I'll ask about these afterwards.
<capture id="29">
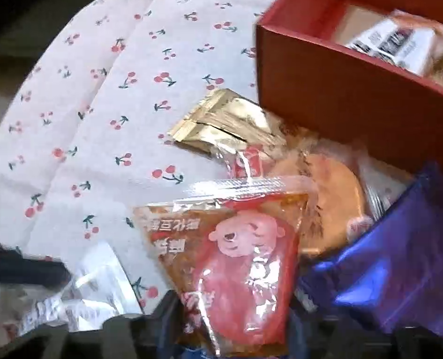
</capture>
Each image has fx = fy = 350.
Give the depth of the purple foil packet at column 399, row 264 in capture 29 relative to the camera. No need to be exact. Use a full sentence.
Seen from the camera, the purple foil packet at column 399, row 264 in capture 29 lies at a depth of 5 in.
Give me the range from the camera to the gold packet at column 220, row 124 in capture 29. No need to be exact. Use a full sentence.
The depth of the gold packet at column 220, row 124 in capture 29 is 8 in.
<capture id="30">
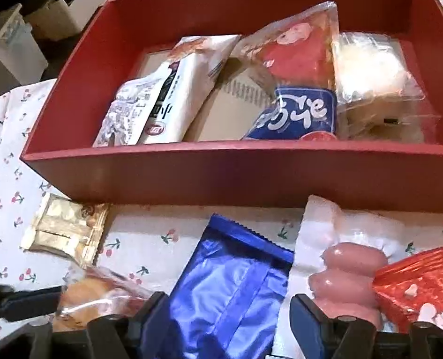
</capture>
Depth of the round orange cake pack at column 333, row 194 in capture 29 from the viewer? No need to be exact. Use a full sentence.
Along the camera's viewing axis, the round orange cake pack at column 333, row 194 in capture 29 is 6 in out.
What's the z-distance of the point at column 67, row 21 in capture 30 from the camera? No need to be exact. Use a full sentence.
As far as I can tell, the point at column 67, row 21 in capture 30 is 27 in from the camera.
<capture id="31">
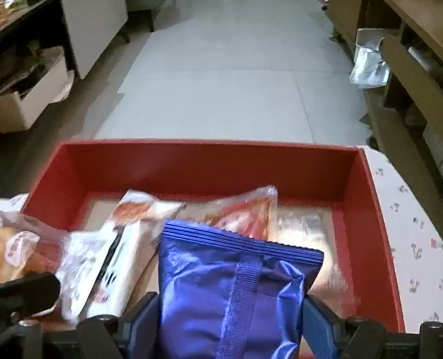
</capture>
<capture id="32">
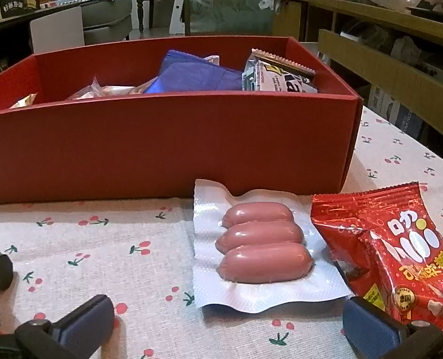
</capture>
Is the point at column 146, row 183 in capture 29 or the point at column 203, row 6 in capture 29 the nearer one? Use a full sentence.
The point at column 146, row 183 in capture 29 and the point at column 203, row 6 in capture 29 differ in depth, and the closer of them is the point at column 146, row 183 in capture 29.
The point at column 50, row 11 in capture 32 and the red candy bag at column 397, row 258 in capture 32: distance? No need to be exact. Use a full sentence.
The Euclidean distance from the point at column 50, row 11 in capture 32 to the red candy bag at column 397, row 258 in capture 32 measures 48 in.
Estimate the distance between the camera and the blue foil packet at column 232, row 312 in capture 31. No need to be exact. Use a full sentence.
The blue foil packet at column 232, row 312 in capture 31 sits 5 in from the camera.
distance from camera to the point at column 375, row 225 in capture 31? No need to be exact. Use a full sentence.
As far as I can tell, the point at column 375, row 225 in capture 31 is 9 in from the camera.
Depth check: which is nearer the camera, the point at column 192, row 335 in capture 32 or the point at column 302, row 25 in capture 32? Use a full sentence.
Looking at the point at column 192, row 335 in capture 32 and the point at column 302, row 25 in capture 32, what sits nearer the lens is the point at column 192, row 335 in capture 32.
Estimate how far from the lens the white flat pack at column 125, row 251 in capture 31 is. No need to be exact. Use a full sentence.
The range from the camera to the white flat pack at column 125, row 251 in capture 31 is 11 in.
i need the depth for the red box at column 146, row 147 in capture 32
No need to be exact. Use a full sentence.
From where the picture was taken, the red box at column 146, row 147 in capture 32 is about 8 in away.
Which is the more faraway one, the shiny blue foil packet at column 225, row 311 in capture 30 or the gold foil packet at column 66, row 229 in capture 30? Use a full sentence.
Between the shiny blue foil packet at column 225, row 311 in capture 30 and the gold foil packet at column 66, row 229 in capture 30, the more distant from the lens is the gold foil packet.
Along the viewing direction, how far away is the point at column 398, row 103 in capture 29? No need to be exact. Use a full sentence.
Looking through the camera, the point at column 398, row 103 in capture 29 is about 6 in away.
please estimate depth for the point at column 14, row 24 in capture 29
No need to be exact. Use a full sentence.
The camera depth at the point at column 14, row 24 in capture 29 is 20 in.
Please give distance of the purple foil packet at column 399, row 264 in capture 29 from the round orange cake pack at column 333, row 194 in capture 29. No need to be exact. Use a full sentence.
The direct distance between the purple foil packet at column 399, row 264 in capture 29 and the round orange cake pack at column 333, row 194 in capture 29 works out to 2 in.
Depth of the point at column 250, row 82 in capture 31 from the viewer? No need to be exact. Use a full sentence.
As far as I can tell, the point at column 250, row 82 in capture 31 is 44 in from the camera.
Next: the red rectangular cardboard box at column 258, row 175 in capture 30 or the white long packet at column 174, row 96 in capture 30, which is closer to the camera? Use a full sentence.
Looking at the red rectangular cardboard box at column 258, row 175 in capture 30 and the white long packet at column 174, row 96 in capture 30, what sits nearer the lens is the red rectangular cardboard box.
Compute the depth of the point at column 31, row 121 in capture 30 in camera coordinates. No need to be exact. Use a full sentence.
As far as I can tell, the point at column 31, row 121 in capture 30 is 13 in from the camera.
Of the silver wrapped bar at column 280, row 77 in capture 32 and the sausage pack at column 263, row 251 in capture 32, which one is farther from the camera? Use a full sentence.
Checking the sausage pack at column 263, row 251 in capture 32 against the silver wrapped bar at column 280, row 77 in capture 32, the farther from the camera turns out to be the silver wrapped bar.
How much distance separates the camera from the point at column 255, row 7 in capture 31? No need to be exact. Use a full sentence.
The distance between the lens and the point at column 255, row 7 in capture 31 is 70 in.
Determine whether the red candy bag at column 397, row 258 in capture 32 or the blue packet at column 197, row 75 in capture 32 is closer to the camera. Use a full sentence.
The red candy bag at column 397, row 258 in capture 32 and the blue packet at column 197, row 75 in capture 32 differ in depth, and the closer of them is the red candy bag.
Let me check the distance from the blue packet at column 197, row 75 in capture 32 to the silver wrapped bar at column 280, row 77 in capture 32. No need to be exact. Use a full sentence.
Taking depth into account, the blue packet at column 197, row 75 in capture 32 and the silver wrapped bar at column 280, row 77 in capture 32 are 2 in apart.
